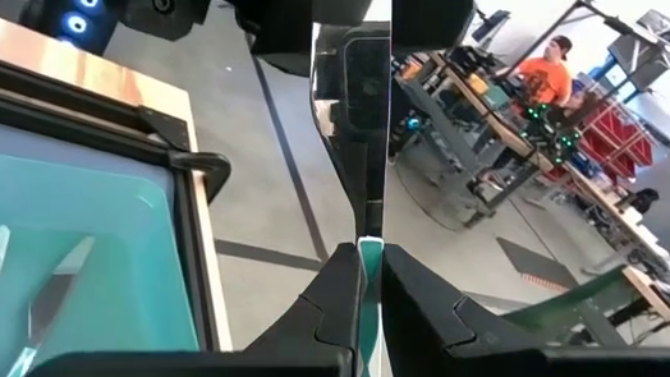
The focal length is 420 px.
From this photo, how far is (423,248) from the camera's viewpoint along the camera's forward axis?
2.72 m

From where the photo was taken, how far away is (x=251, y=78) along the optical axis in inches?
118.16

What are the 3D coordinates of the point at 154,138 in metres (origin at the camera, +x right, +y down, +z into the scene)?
(-0.208, -0.057, 0.481)

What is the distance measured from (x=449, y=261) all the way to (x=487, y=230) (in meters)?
1.05

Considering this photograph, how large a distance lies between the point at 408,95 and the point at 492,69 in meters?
0.79

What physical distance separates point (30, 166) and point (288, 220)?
1773 millimetres

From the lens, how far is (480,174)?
344.3cm

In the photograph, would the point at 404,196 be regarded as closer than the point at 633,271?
No

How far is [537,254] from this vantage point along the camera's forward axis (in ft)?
13.05

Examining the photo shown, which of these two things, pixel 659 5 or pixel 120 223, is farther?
pixel 659 5

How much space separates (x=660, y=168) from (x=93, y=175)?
5.54m

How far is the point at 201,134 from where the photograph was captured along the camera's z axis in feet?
6.96

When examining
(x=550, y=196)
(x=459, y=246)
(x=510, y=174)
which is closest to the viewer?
(x=459, y=246)

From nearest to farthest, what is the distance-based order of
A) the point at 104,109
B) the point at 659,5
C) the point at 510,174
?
the point at 104,109, the point at 510,174, the point at 659,5

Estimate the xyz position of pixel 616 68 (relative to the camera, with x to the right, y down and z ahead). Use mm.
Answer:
(2390, -1017, 3493)

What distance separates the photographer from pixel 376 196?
9.7cm

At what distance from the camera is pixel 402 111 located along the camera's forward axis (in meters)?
3.46

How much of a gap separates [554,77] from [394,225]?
1.83 m

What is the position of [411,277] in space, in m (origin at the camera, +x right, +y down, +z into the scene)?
(0.016, 0.018, 0.084)

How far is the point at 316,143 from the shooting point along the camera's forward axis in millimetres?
2880

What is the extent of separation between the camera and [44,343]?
28.0 cm

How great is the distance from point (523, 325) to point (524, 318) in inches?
1.61
